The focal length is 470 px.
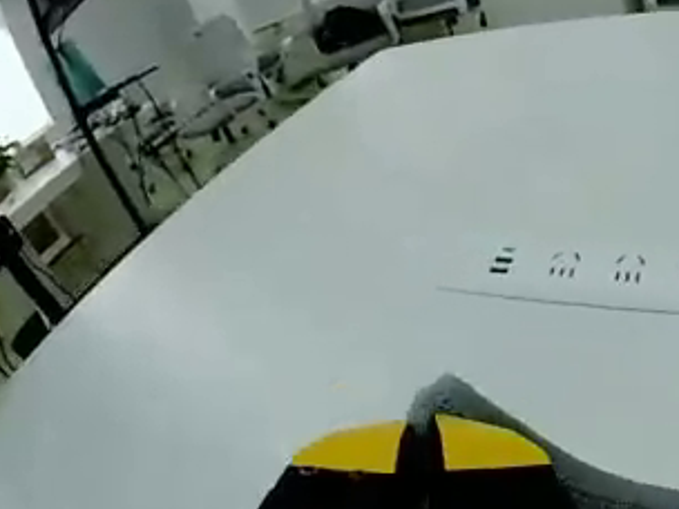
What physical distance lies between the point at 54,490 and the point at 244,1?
425.4 centimetres

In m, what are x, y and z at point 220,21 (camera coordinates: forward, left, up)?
(3.043, 0.906, 1.637)

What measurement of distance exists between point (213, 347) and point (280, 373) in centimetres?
8.0

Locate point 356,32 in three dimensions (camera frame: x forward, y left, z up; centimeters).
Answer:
(228.5, -6.4, 115.3)

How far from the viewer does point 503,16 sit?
2222 mm

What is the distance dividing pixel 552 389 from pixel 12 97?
188.97 inches

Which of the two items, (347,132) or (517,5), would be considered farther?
(517,5)

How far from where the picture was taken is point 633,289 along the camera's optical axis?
234 millimetres

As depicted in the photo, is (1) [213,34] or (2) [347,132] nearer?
(2) [347,132]

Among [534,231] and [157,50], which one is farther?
[157,50]

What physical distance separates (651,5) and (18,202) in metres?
3.109

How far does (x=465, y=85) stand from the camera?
580 millimetres

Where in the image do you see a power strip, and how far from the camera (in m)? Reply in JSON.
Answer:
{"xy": [671, 282], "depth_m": 0.222}

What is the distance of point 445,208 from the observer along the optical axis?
0.377 m

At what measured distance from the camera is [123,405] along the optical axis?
350 mm

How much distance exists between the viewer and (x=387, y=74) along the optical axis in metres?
0.752

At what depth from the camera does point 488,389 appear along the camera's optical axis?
233 millimetres

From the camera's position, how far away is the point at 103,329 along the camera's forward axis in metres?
0.465
